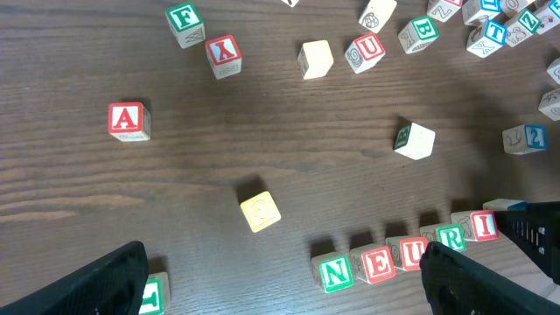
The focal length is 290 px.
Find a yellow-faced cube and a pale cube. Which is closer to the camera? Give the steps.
Yellow-faced cube: at (261, 213), depth ≈ 27.0 cm
Pale cube: at (416, 136), depth ≈ 31.4 cm
Compare the depths: 27.0 < 31.4
Closer: yellow-faced cube
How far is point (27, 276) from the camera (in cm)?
25.4
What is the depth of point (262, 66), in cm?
33.4
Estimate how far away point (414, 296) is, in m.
0.309
